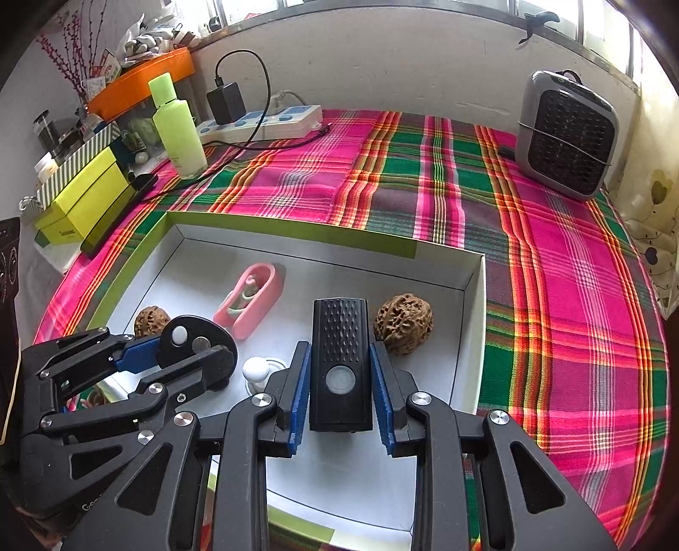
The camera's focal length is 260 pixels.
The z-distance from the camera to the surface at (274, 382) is 9.2 cm.
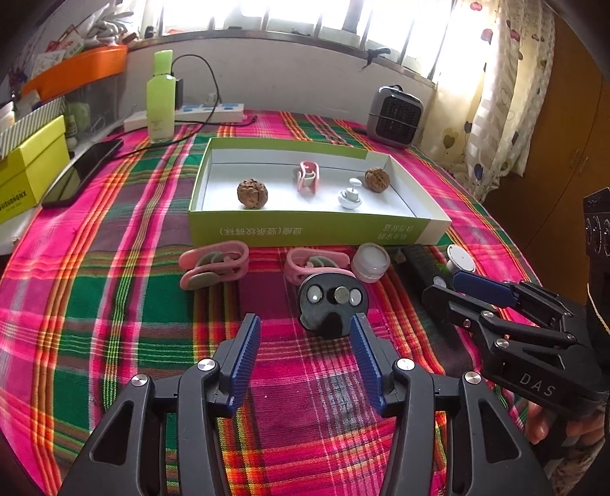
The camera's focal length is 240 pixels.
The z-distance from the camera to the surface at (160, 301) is 13.2 cm.
